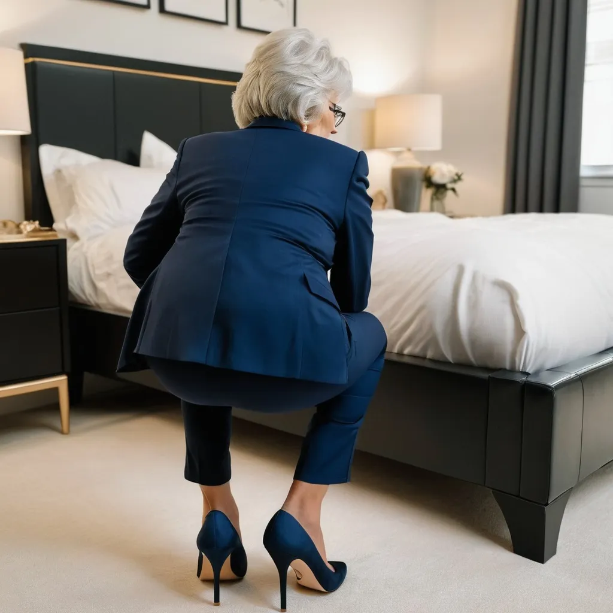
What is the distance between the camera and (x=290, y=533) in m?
1.46

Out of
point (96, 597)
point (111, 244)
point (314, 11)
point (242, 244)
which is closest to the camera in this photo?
point (242, 244)

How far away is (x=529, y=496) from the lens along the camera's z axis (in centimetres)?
178

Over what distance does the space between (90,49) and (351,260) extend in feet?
8.07

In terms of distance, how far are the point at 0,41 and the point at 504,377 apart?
8.43 ft

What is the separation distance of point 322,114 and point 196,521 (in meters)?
1.19

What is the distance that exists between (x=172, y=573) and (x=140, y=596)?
122 mm

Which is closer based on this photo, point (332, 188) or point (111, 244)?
point (332, 188)

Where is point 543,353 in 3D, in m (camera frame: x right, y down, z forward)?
(0.61, 0.12, 1.83)

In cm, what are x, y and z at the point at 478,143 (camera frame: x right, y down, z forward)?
(126, -119, 520)

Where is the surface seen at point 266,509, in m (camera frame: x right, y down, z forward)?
(-0.12, 0.59, 2.09)

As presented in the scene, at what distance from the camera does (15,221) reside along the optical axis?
3.22 m

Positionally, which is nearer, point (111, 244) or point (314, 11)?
point (111, 244)

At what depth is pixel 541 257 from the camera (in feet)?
6.56

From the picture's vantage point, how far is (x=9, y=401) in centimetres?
316

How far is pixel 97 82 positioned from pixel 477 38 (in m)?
3.01

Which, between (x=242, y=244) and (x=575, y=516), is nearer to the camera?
(x=242, y=244)

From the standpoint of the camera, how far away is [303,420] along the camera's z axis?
90.0 inches

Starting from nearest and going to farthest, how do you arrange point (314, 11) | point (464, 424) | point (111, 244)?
point (464, 424)
point (111, 244)
point (314, 11)

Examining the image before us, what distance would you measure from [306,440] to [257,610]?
0.39 m

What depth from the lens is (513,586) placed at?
1.66 m

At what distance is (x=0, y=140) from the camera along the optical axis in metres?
3.12

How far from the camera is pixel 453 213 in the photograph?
5246 millimetres
